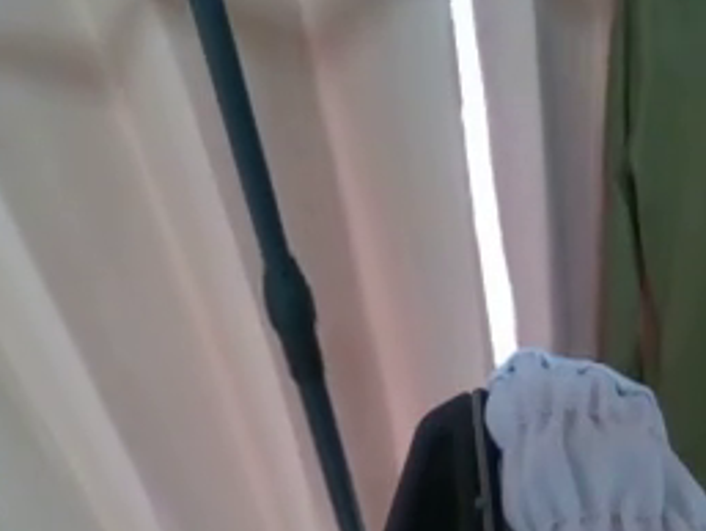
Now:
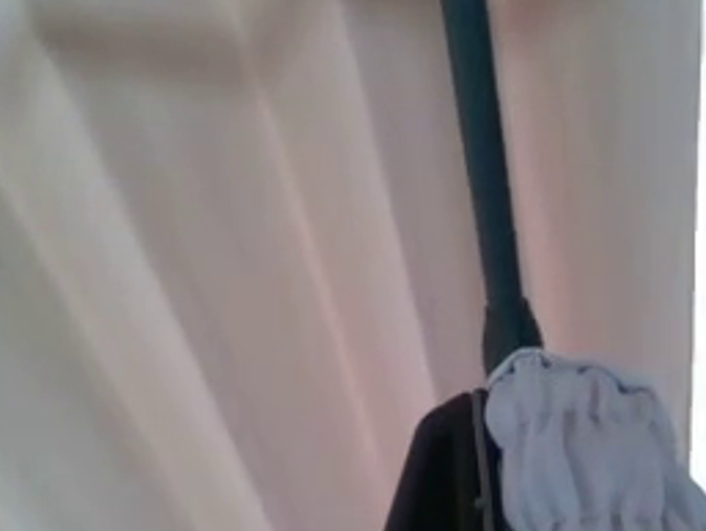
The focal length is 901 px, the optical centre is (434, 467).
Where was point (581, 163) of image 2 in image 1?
[382, 163]
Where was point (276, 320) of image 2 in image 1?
[137, 289]
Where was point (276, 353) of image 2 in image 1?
[139, 318]
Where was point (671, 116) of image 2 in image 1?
[446, 126]
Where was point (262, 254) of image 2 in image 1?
[121, 231]
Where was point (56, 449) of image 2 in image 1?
out of view
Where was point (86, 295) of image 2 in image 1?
out of view
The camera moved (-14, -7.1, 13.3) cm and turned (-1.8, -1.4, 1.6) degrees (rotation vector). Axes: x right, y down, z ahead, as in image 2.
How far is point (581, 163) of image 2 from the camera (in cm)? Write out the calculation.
In image 1: (382, 163)
Lens distortion: small
With the camera's turn undone = (382, 163) rotated by (1.8, 1.4, -1.6) degrees = (395, 133)
Disparity in x = 395 − 581 = -186 px
Pixels from centre = 395 − 434 = -39 px
Depth = (focal length × move right − pixels from centre × move ahead) ÷ disparity = (901 × (-14) − (-39) × 13.3) ÷ (-186) = (-12614 − (-518.7)) ÷ (-186) = -12095.3 ÷ (-186) = 65.0 cm
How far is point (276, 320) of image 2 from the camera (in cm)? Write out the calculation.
In image 1: (137, 289)
Lens distortion: small
With the camera's turn undone = (137, 289) rotated by (1.8, 1.4, -1.6) degrees = (154, 269)
Disparity in x = 154 − 276 = -122 px
Pixels from centre = 154 − 434 = -280 px
Depth = (focal length × move right − pixels from centre × move ahead) ÷ disparity = (901 × (-14) − (-280) × 13.3) ÷ (-122) = (-12614 − (-3724)) ÷ (-122) = -8890 ÷ (-122) = 72.9 cm
